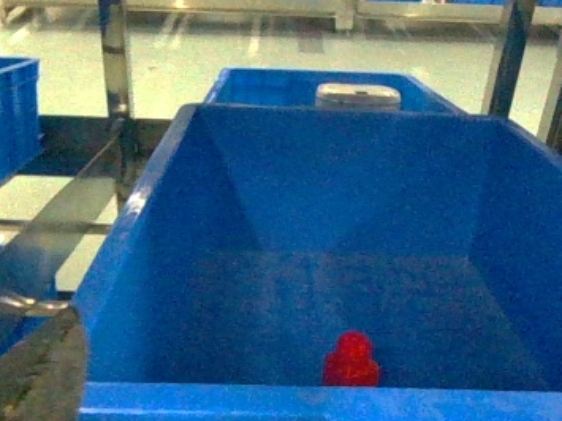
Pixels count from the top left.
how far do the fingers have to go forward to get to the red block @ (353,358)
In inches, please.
10.5 in more.

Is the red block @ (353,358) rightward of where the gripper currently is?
Yes

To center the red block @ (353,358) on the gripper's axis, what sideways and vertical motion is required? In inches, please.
The gripper should go 1.8 in right and 10.8 in down.

